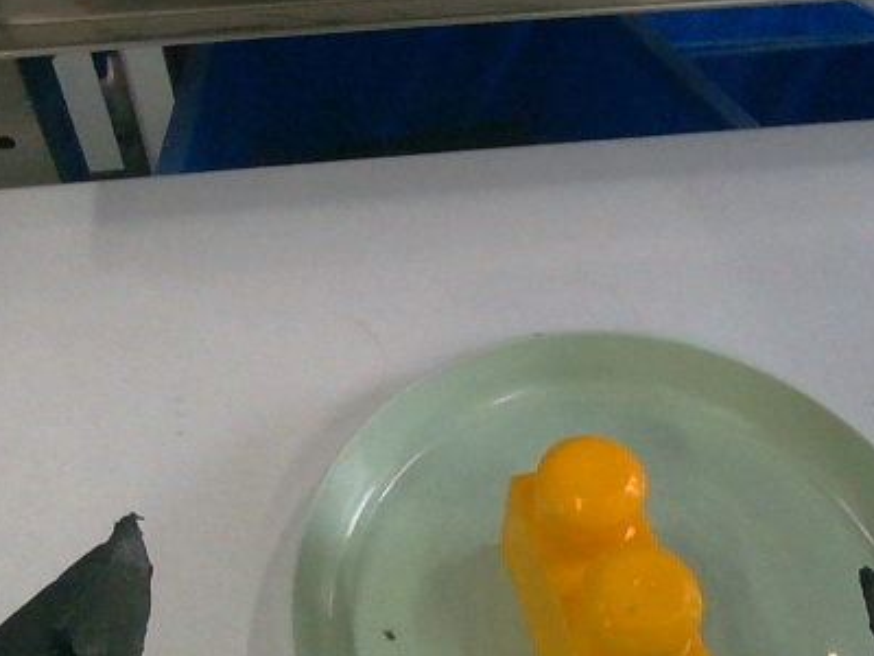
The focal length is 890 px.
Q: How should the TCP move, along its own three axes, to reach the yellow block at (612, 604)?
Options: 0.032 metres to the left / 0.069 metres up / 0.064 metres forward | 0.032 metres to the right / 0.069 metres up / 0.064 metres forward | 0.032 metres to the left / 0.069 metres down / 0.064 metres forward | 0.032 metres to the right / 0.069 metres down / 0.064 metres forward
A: 0.032 metres to the right / 0.069 metres down / 0.064 metres forward
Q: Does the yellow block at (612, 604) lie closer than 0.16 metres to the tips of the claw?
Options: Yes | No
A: Yes
